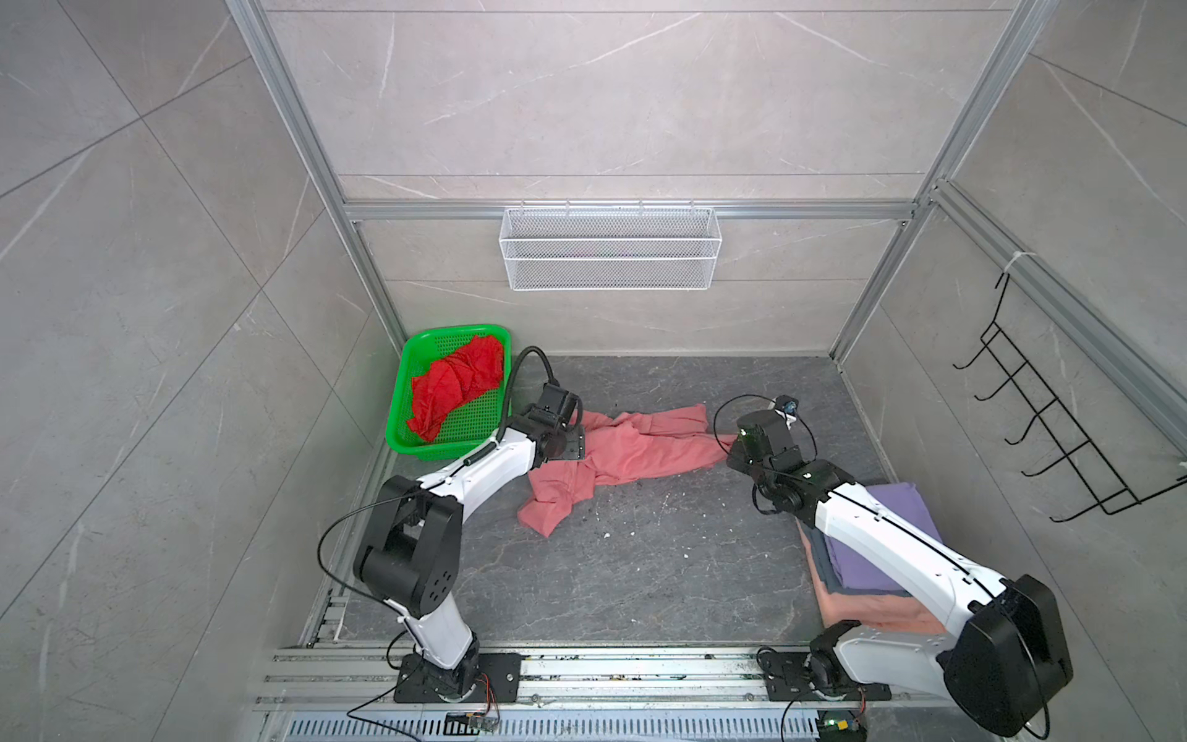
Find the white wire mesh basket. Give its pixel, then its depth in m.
(540, 254), 0.898 m
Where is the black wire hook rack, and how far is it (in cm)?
(1048, 411), 69.2 cm
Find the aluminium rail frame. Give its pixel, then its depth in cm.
(624, 684), 75.3 cm
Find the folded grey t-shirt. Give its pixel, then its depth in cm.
(832, 582), 80.2 cm
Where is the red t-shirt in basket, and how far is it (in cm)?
(481, 363), 114.7 cm
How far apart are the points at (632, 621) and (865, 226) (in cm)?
95.0
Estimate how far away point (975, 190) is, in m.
0.826
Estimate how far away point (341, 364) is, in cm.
97.1
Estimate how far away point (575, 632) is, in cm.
80.3
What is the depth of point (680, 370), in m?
1.205
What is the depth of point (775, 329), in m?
1.200
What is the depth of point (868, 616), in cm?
79.1
